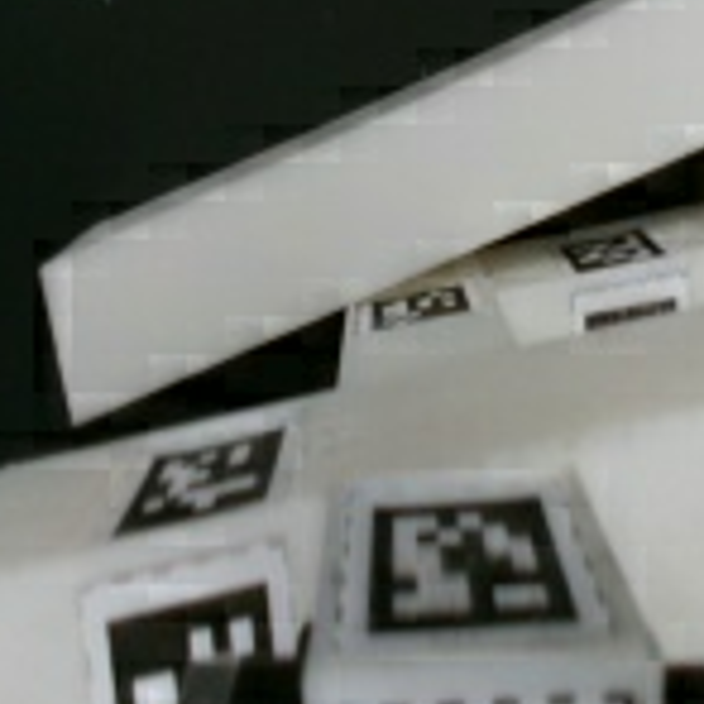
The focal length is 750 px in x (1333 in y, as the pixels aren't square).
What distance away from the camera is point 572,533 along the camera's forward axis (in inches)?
3.05

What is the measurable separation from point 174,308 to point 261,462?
70mm

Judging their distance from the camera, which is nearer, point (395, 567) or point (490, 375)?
point (395, 567)

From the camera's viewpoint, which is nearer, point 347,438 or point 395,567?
point 395,567

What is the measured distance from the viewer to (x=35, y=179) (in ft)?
0.638

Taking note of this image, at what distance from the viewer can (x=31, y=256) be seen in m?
0.197

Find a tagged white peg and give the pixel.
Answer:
(462, 644)

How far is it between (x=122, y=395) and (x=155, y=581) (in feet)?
0.251

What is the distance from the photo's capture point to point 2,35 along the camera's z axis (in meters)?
0.190

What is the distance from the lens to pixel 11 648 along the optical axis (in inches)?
4.05

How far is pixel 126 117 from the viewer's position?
0.191 meters

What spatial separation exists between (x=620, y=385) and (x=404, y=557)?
0.044 metres

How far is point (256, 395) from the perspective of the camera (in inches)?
7.61

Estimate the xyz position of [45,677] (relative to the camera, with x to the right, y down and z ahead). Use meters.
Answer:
(-0.039, 0.024, 0.103)

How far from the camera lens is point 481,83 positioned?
6.15 inches

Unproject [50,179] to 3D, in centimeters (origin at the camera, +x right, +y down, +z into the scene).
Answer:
(-7.4, -2.4, 19.4)

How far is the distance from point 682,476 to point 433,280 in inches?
3.16
